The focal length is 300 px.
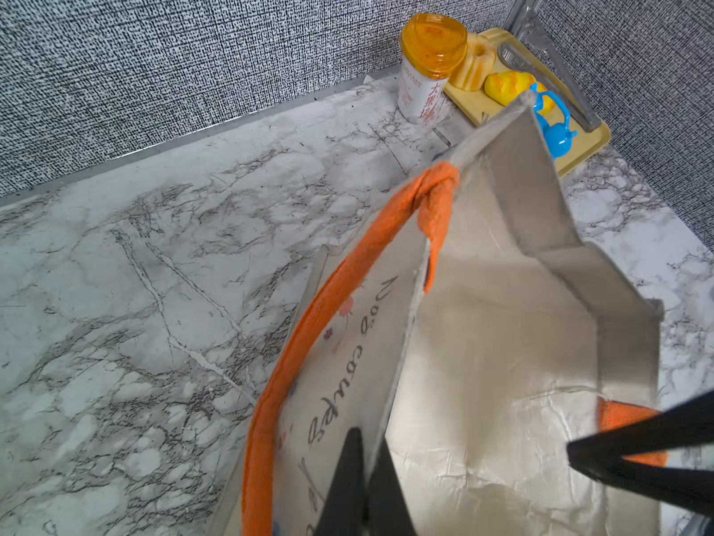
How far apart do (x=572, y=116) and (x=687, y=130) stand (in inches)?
6.77

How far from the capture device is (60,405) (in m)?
0.297

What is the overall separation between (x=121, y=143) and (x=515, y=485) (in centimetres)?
58.7

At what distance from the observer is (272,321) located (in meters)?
0.350

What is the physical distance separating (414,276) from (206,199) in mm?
376

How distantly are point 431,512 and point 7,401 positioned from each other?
414 millimetres

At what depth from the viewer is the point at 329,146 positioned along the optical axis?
448 millimetres

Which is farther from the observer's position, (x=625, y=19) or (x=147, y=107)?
(x=625, y=19)

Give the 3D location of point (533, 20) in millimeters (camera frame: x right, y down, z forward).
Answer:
(367, -480, 626)

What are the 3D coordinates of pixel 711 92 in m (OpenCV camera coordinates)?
(0.548, -0.255, 0.461)

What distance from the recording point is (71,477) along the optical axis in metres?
0.278

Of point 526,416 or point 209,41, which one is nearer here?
point 526,416

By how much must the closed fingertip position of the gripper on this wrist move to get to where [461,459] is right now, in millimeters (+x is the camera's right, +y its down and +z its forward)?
(93, 109, 172)

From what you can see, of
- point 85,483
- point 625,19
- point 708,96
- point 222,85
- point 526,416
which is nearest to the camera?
point 526,416

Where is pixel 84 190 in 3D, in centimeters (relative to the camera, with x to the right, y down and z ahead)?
(-34.1, -9.0, 37.9)

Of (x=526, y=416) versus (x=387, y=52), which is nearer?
(x=526, y=416)

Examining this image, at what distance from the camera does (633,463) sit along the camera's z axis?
0.121 m

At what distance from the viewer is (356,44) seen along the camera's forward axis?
49.8cm

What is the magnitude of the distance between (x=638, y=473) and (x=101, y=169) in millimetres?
557

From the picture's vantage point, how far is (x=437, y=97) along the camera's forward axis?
17.88 inches

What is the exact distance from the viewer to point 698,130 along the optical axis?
48.7 centimetres

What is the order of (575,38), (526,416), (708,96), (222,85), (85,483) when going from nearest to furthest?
(526,416) → (85,483) → (222,85) → (708,96) → (575,38)

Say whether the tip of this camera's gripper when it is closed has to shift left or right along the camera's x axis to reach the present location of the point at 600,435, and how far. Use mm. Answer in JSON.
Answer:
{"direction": "right", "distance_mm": 101}

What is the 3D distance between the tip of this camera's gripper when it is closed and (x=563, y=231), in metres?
0.162

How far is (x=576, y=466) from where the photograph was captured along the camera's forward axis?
131 millimetres

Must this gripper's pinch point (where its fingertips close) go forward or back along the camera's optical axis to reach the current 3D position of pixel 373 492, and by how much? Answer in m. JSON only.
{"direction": "back", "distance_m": 0.026}

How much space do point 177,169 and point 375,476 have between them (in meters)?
0.448
